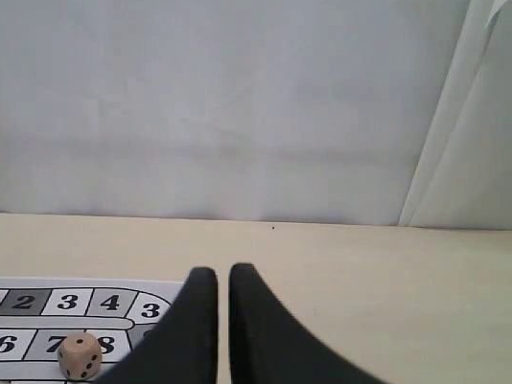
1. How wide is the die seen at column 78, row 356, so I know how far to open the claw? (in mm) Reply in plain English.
The die seen at column 78, row 356 measures 37 mm across.
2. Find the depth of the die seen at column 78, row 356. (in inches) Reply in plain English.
The die seen at column 78, row 356 sits 15.7 in from the camera.
